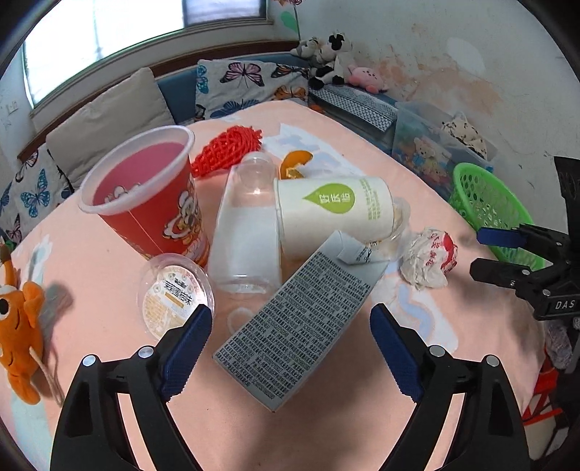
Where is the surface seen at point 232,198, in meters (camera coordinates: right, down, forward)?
(-0.063, -0.054, 0.239)

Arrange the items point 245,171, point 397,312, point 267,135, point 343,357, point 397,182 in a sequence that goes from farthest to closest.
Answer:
point 267,135, point 397,182, point 245,171, point 397,312, point 343,357

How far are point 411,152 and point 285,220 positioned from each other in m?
0.852

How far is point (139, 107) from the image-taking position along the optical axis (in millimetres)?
641

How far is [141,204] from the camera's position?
101 millimetres

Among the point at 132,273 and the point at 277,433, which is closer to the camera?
the point at 277,433

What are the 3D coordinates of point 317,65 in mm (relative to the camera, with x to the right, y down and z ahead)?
(161, -1048, 969)

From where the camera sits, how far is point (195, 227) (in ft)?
0.514

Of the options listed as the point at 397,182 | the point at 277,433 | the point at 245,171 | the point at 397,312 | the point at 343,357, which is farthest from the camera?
the point at 397,182

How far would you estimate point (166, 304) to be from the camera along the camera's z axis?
14.1cm

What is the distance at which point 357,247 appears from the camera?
0.132 metres

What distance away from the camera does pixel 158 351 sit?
2.70 inches

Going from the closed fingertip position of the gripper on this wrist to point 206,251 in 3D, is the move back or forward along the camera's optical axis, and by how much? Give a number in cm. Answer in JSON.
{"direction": "forward", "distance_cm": 5.8}

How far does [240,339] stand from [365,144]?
0.346m

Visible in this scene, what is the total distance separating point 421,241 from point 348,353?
0.374 ft

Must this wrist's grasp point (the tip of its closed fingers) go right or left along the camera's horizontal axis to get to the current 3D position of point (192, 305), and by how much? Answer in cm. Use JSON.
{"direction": "left", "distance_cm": 6.4}

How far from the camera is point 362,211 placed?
0.146 m

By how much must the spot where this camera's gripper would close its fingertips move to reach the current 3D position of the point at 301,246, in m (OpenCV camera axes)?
(0.008, -0.035, 0.020)

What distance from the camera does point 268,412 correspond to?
0.414 feet

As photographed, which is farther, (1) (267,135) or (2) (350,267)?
(1) (267,135)

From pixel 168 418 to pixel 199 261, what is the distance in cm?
15.2

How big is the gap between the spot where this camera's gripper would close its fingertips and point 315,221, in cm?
5.5

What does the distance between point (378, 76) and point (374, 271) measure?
4.035ft

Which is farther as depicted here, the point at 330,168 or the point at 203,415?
the point at 330,168

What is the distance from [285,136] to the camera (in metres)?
0.337

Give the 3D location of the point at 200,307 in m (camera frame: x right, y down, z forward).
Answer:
(-0.045, 0.031, 0.104)

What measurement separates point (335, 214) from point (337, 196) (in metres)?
0.013
